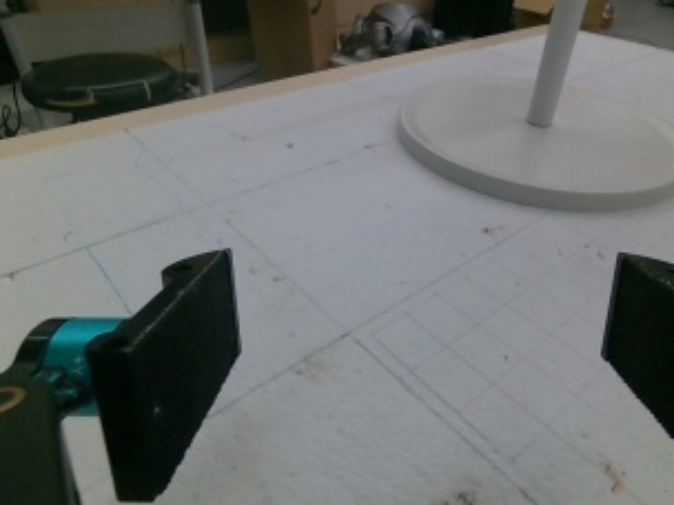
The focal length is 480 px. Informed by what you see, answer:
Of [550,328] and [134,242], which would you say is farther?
[134,242]

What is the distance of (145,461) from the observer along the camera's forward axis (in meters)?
0.070

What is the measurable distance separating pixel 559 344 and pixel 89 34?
72.19 inches

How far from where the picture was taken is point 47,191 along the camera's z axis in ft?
0.982

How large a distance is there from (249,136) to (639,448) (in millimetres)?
314

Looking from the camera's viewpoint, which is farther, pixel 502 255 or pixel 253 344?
pixel 502 255

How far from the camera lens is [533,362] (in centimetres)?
18.6

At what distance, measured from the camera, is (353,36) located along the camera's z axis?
93.33 inches

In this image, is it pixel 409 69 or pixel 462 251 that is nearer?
pixel 462 251

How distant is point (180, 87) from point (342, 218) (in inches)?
41.02

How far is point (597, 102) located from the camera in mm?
392

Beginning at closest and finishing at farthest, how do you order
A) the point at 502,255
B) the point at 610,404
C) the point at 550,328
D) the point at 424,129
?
the point at 610,404, the point at 550,328, the point at 502,255, the point at 424,129

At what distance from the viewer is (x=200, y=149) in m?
0.349

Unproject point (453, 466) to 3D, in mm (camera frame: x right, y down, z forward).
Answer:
(38, 69, 152)

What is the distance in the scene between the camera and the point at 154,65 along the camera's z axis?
1185 millimetres

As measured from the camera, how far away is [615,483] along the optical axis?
0.476 ft

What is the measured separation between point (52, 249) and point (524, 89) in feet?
1.262

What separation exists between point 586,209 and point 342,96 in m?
0.256

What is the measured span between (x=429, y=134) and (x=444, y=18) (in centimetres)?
258.0

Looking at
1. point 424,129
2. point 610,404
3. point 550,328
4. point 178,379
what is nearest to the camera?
point 178,379

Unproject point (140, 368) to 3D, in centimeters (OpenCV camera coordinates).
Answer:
(-2.7, 1.6, 6.8)

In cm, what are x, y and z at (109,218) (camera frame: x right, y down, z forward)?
(-12.4, -1.9, 27.5)

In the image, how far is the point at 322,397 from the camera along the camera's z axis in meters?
0.175
